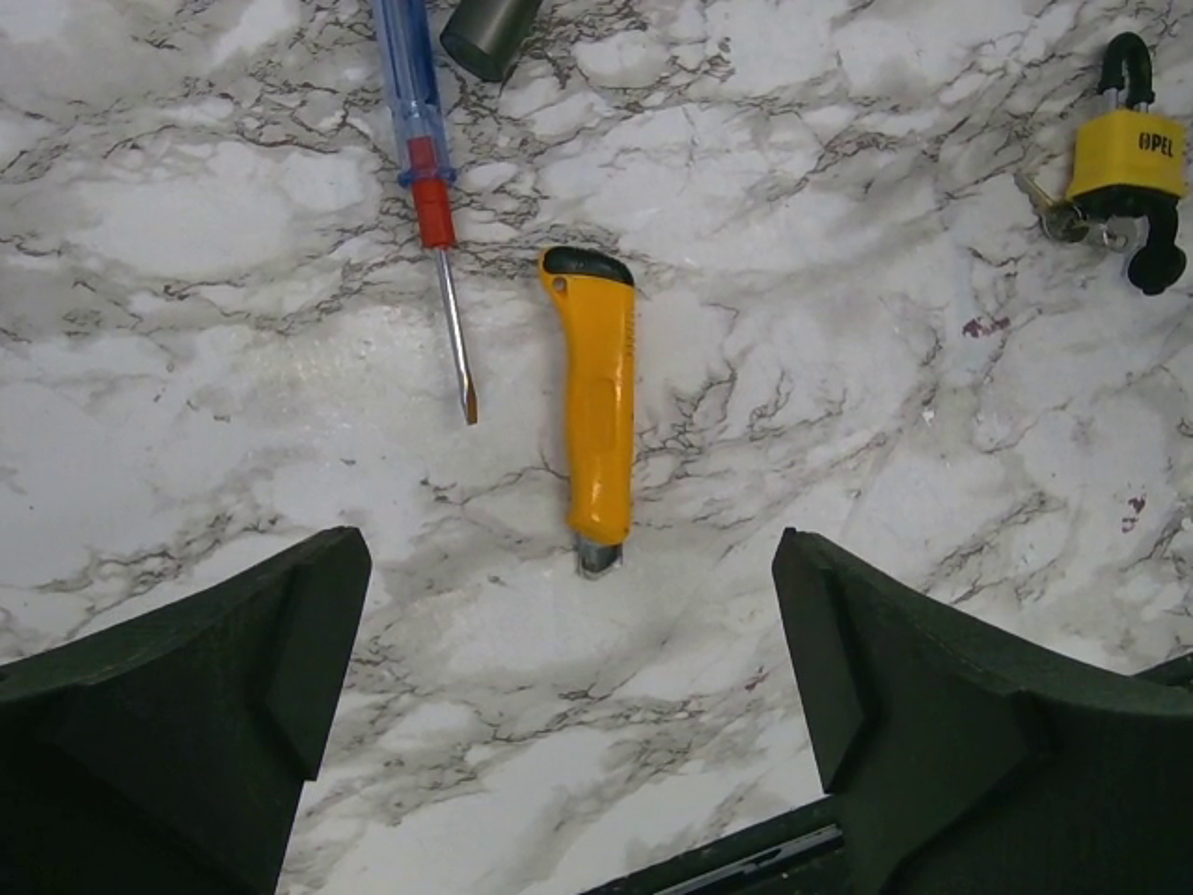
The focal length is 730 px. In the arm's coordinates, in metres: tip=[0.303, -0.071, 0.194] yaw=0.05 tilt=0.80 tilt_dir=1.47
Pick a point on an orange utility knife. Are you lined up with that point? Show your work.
Orange utility knife: at (589, 284)
Where the gripper would land if lowered straight down: (524, 463)
Gap right in the image ≈ 0.026 m
Gap up in the image ≈ 0.076 m
Image right, in the arm's axes = (cos(yaw), sin(yaw)) = (cos(0.05), sin(0.05)) = (0.999, 0.050)
Image up, in the arm's axes = (-sin(yaw), cos(yaw)) = (-0.050, 0.999)
Move = gap right × image right + gap up × image up = 0.026 × (0.999, 0.050) + 0.076 × (-0.050, 0.999) = (0.022, 0.077) m
New position = tip + move = (0.303, -0.071) + (0.022, 0.077) = (0.325, 0.006) m
Distance to move = √(0.022² + 0.077²) = 0.080 m
Lined up (within 0.02 m)? 0.080 ≥ 0.02, so no
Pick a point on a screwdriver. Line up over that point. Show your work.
Screwdriver: at (420, 140)
Where the gripper would land if lowered straight down: (524, 463)
Gap right in the image ≈ -0.041 m
Gap up in the image ≈ 0.130 m
Image right, in the arm's axes = (cos(yaw), sin(yaw)) = (cos(0.05), sin(0.05)) = (0.999, 0.050)
Image up, in the arm's axes = (-sin(yaw), cos(yaw)) = (-0.050, 0.999)
Move = gap right × image right + gap up × image up = -0.041 × (0.999, 0.050) + 0.130 × (-0.050, 0.999) = (-0.047, 0.128) m
New position = tip + move = (0.303, -0.071) + (-0.047, 0.128) = (0.256, 0.057) m
Distance to move = √((-0.047)² + 0.128²) = 0.136 m
Lined up before the move (within 0.02 m)? 0.136 ≥ 0.02, so no
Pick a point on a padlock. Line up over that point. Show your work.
Padlock: at (1128, 163)
Where the gripper would land if lowered straight down: (524, 463)
Gap right in the image ≈ 0.263 m
Gap up in the image ≈ 0.133 m
Image right, in the arm's axes = (cos(yaw), sin(yaw)) = (cos(0.05), sin(0.05)) = (0.999, 0.050)
Image up, in the arm's axes = (-sin(yaw), cos(yaw)) = (-0.050, 0.999)
Move = gap right × image right + gap up × image up = 0.263 × (0.999, 0.050) + 0.133 × (-0.050, 0.999) = (0.256, 0.146) m
New position = tip + move = (0.303, -0.071) + (0.256, 0.146) = (0.559, 0.075) m
Distance to move = √(0.256² + 0.146²) = 0.295 m
Lined up before the move (within 0.02 m)? 0.295 ≥ 0.02, so no
